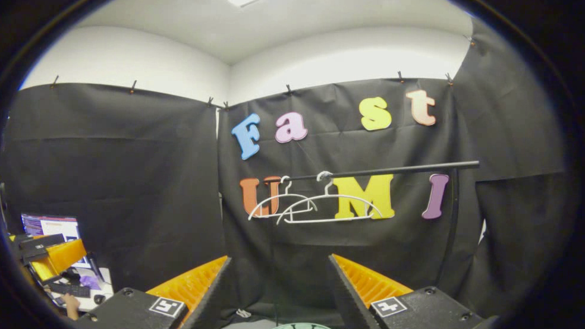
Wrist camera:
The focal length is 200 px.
Could you tell me how far apart the black rail at 385,171 and the spot at pixel 223,167 really are? [cm] Answer in JSON. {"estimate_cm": 120.5}
Quick check: how far is the spot at pixel 177,186 from the spot at pixel 182,214? [cm] Answer in JSON. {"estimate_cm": 21.5}
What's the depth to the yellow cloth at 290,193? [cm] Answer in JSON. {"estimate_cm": null}
What's the range from the camera to the spot at pixel 172,132? [cm] Answer in JSON. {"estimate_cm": 108.5}
